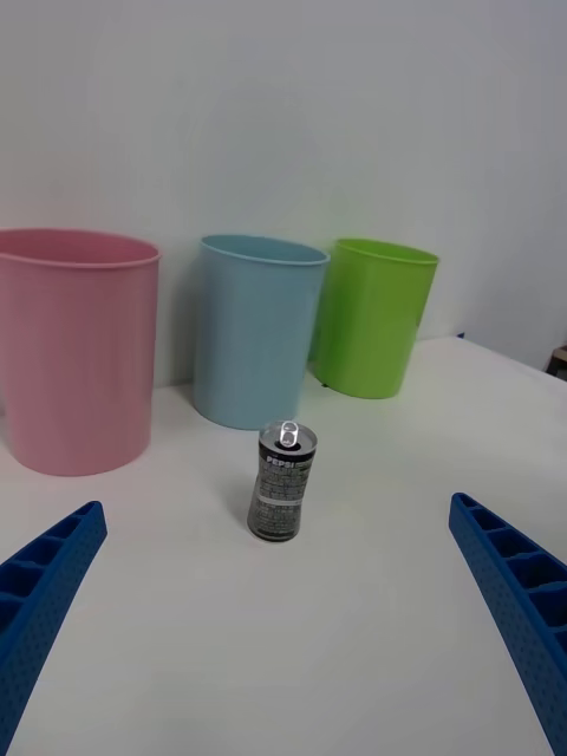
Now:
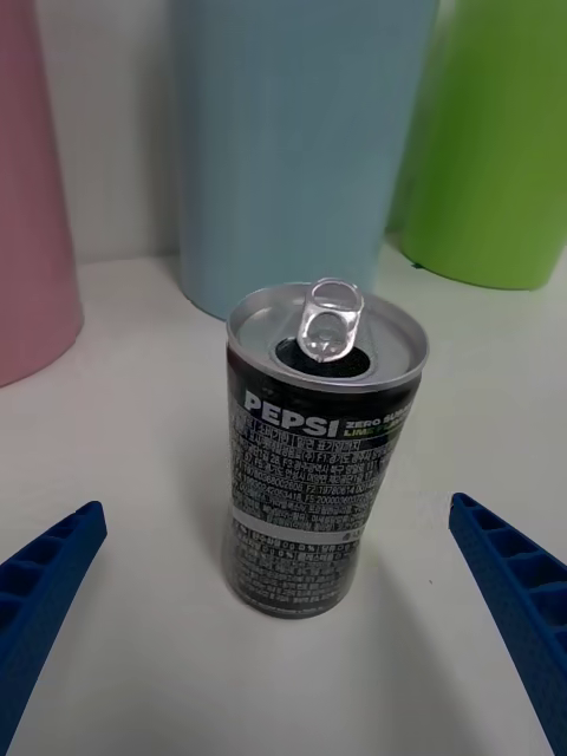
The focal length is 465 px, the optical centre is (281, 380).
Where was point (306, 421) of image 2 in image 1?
[285, 463]
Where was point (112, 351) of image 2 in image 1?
[170, 444]
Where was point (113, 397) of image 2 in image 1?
[180, 467]
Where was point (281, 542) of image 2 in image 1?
[276, 506]
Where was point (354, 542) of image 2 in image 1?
[299, 506]
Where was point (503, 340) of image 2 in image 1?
[369, 429]
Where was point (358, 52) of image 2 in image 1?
[289, 312]
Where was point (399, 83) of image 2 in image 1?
[307, 319]
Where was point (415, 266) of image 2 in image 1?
[323, 385]
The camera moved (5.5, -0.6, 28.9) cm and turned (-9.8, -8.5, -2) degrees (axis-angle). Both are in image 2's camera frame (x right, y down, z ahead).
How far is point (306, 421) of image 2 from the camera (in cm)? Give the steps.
Same point in image 1: (285, 463)
Lens distortion: small
Without the rotation = (285, 463) rotated by (9.8, 8.5, 2) degrees = (353, 384)
Shift in x = 353 - 306 = 47 px
Pixels from centre = 353 - 281 = 72 px
Depth = (focal length * move right - pixels from centre * move ahead) / shift = (465 * 5.5 - 72 * 28.9) / 47 = (2557.5 - 2080.8) / 47 = 476.7 / 47 = 10.1 cm
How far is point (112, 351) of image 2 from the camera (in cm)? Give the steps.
Same point in image 1: (170, 444)
Lens distortion: small
Without the rotation = (170, 444) rotated by (9.8, 8.5, 2) degrees = (241, 361)
Shift in x = 241 - 112 = 129 px
Pixels from centre = 241 - 281 = -40 px
Depth = (focal length * move right - pixels from centre * move ahead) / shift = (465 * 5.5 - (-40) * 28.9) / 129 = (2557.5 - (-1156)) / 129 = 3713.5 / 129 = 28.8 cm
